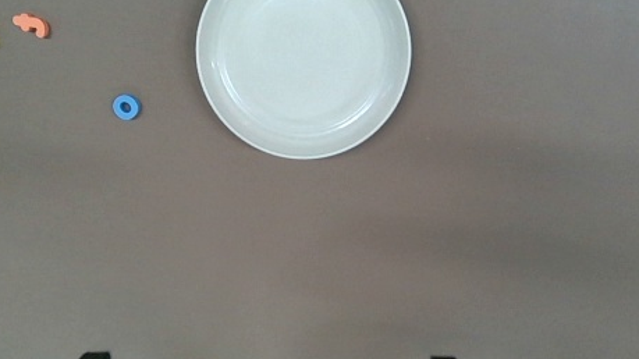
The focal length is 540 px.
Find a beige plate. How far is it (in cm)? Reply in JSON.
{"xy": [304, 49], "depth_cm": 51.6}
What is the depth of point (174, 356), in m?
0.637
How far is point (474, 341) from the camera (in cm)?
61.9
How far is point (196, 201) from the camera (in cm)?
57.3
